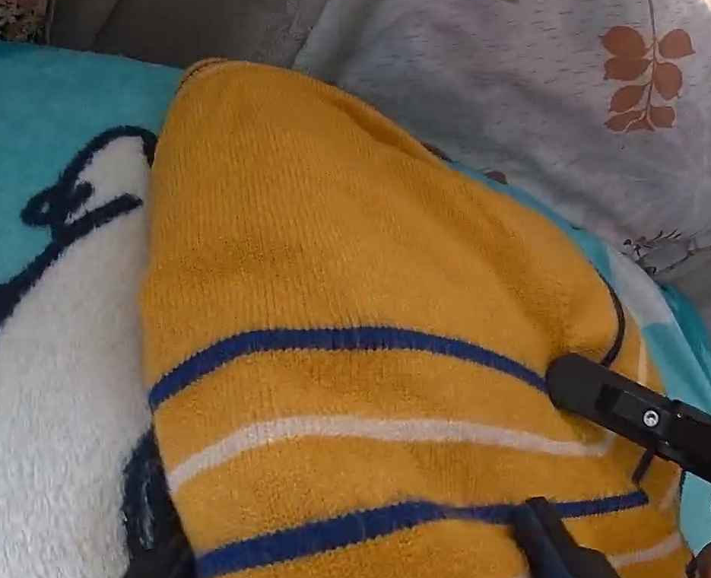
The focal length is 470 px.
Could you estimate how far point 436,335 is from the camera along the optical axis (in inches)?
4.20

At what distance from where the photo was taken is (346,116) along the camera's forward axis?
16.8 centimetres

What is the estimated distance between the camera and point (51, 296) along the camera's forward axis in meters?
0.116

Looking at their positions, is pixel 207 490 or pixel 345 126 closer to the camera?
pixel 207 490

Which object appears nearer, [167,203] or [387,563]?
[387,563]

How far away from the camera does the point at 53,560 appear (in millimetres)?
80

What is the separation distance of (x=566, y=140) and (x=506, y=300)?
174 millimetres

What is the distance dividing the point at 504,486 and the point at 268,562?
0.185 feet

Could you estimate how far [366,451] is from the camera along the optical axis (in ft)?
0.267

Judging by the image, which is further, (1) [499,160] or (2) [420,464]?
(1) [499,160]

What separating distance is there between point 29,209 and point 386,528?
14.5 centimetres

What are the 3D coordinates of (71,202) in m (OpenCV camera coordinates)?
(-0.095, -0.033, 0.136)

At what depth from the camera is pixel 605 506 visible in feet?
0.371

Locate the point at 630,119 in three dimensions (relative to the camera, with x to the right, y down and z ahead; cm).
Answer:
(16.1, -11.0, 23.3)

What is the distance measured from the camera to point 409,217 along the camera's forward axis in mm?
135

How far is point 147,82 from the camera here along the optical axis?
18.7 cm

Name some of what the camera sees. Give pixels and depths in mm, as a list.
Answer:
- mustard-yellow knit garment (359,292): 104 mm

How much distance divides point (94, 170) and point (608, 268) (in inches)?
13.82
